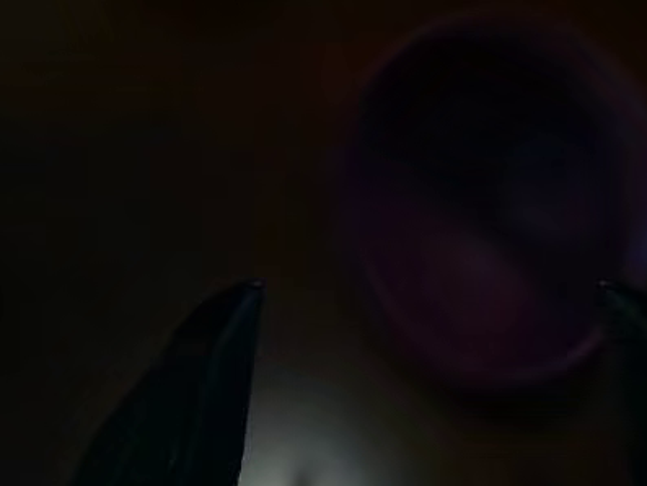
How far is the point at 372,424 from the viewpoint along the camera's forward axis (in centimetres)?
17.0

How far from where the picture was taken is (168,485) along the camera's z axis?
69 millimetres

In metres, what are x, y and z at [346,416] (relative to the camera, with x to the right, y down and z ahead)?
(0.006, 0.044, 0.171)

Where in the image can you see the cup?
[515, 207]

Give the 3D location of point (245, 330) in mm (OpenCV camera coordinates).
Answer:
(-11, 13, 100)

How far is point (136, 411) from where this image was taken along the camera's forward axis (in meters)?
0.077

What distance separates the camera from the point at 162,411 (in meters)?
0.074

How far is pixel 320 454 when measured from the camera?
0.168 metres

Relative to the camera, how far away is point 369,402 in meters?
0.171

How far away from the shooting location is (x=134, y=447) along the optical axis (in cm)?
7.2

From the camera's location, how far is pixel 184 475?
70 millimetres
